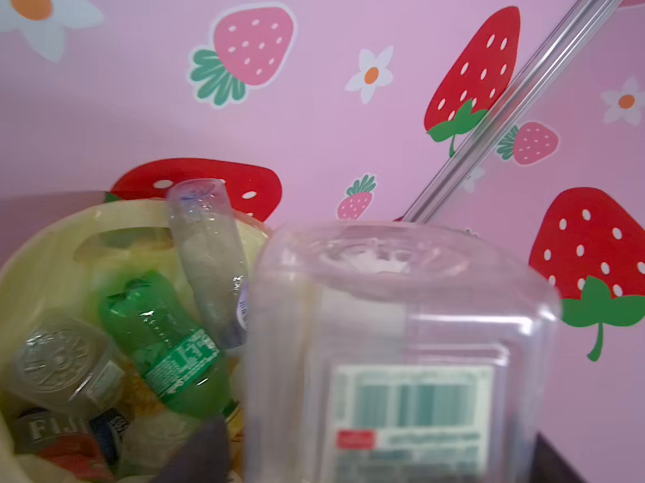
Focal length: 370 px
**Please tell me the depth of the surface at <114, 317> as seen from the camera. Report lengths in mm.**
350 millimeters

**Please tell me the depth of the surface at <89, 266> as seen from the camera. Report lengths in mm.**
336 millimeters

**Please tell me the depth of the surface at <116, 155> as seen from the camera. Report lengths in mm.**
329 millimeters

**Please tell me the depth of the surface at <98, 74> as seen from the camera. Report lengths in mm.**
277 millimeters

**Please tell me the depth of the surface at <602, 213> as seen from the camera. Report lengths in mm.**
477 millimeters

